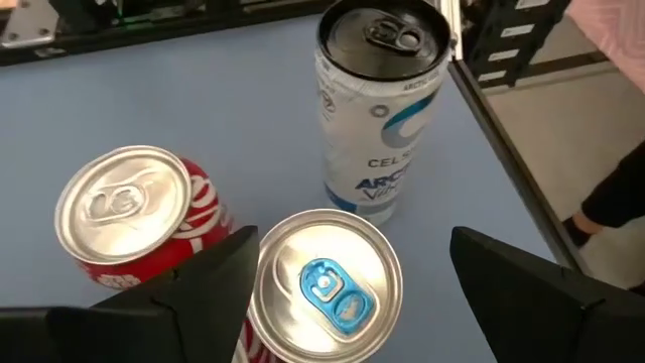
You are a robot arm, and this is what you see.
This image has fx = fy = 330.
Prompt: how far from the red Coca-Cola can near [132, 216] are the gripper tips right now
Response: Approx. 9.0 centimeters

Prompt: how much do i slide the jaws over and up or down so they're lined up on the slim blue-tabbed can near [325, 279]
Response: 1.0 centimeters left, 1.6 centimeters down

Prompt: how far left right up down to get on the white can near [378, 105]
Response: 1.2 centimeters right, 4.0 centimeters up

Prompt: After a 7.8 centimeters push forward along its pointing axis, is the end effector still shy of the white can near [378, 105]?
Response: No

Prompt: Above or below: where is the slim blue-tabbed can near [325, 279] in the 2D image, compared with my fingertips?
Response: Below

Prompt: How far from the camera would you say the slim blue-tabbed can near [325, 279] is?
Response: Approx. 11.6 centimeters

